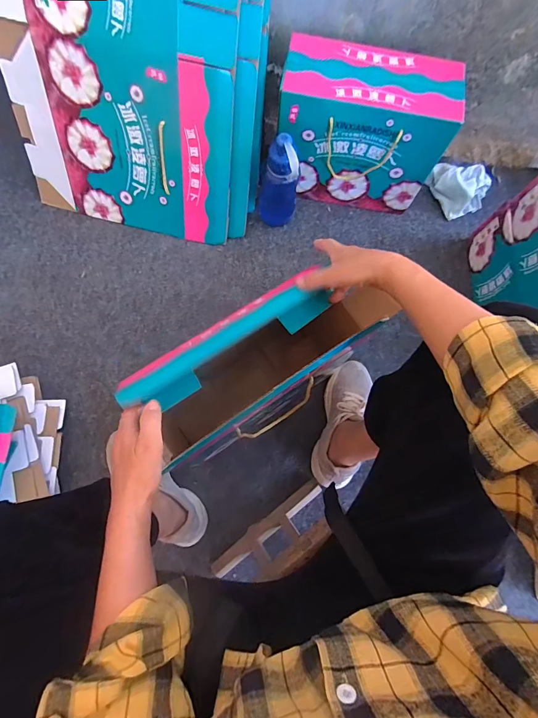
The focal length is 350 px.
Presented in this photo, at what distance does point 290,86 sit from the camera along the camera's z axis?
2.100ft

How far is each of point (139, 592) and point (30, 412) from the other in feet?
1.727

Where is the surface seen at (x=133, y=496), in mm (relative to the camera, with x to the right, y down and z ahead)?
(-133, 134, 342)

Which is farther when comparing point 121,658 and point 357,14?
point 357,14

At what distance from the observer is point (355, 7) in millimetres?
685

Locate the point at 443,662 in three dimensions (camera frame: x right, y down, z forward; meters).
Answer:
(0.115, 0.200, 0.231)

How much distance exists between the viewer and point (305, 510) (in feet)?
2.302

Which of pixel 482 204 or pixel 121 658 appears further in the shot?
pixel 482 204

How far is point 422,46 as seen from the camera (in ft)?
2.440

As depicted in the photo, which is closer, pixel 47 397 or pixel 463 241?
pixel 47 397

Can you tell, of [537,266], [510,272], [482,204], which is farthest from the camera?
[482,204]

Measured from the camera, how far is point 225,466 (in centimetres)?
71.6

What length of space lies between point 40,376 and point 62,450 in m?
0.167

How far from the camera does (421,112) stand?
2.112 ft

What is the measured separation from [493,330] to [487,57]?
2.705 feet

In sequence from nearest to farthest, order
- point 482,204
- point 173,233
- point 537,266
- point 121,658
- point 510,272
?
point 121,658 → point 537,266 → point 510,272 → point 173,233 → point 482,204

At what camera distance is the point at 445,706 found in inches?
7.97

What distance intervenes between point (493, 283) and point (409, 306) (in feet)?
1.811

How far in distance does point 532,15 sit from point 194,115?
67.1 cm

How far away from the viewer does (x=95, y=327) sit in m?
0.777

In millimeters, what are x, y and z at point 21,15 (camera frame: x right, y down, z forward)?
(-421, -583, 594)

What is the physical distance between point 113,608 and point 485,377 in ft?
1.168

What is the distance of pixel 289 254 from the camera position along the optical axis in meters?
0.851
